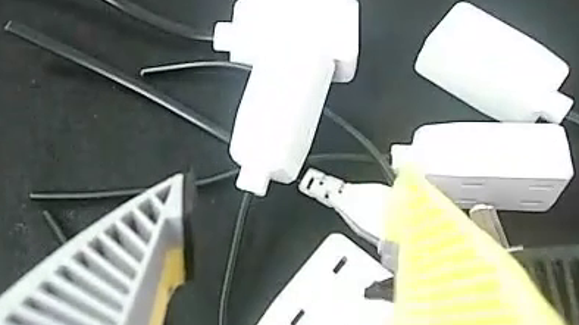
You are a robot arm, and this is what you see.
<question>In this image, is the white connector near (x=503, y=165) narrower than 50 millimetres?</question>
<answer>Yes.</answer>
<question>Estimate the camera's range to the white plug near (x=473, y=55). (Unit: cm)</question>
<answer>25.1</answer>
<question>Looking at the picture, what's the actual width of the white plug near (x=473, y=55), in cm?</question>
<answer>3.3</answer>
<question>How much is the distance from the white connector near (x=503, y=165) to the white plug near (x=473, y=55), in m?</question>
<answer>0.048</answer>
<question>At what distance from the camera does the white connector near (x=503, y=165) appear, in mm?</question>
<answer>221</answer>
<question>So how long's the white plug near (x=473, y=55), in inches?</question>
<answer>2.2</answer>
